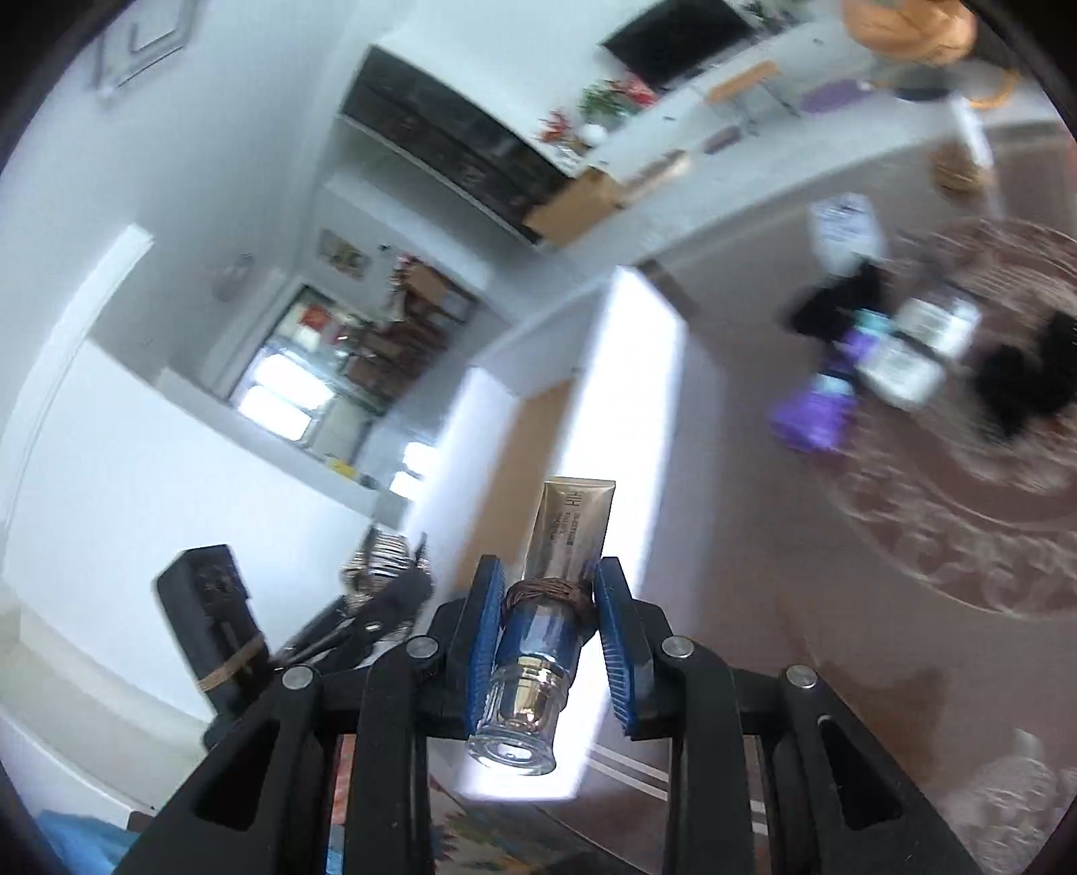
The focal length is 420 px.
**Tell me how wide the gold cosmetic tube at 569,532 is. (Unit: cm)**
Roughly 2.1 centimeters

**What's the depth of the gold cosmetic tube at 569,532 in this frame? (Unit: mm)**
Roughly 125 millimeters

